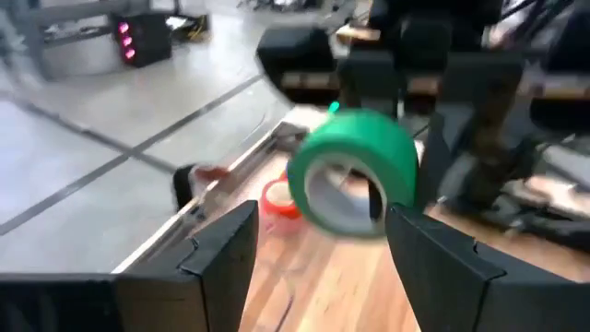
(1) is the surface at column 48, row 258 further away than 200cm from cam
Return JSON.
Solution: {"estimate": false}
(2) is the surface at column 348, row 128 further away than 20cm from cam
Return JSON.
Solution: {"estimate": false}
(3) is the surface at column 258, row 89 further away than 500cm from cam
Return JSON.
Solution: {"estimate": false}
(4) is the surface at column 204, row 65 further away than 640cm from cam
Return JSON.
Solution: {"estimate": false}
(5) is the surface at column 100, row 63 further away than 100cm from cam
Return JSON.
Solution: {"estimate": true}
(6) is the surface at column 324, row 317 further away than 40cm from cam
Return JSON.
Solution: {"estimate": false}
